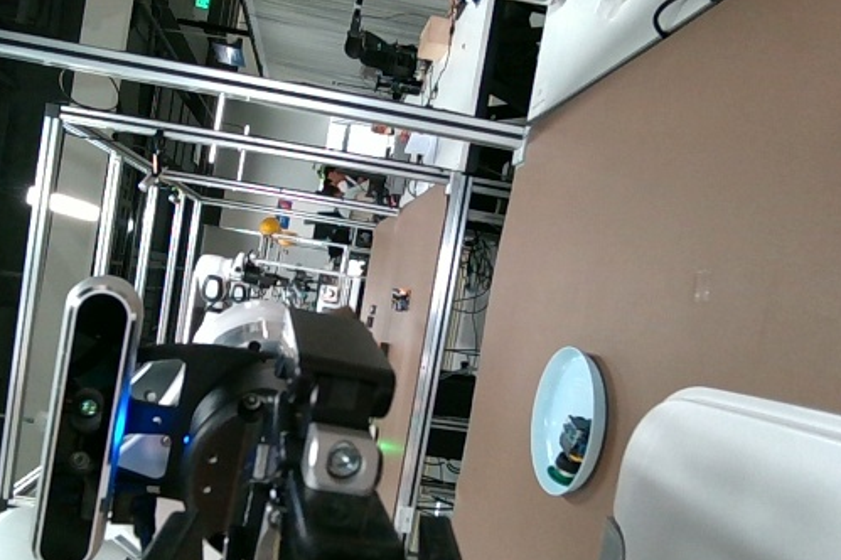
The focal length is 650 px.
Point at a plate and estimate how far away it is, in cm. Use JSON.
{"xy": [570, 388], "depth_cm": 80.0}
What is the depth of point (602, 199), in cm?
85.2
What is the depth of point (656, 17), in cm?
76.7
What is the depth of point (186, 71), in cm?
119.7
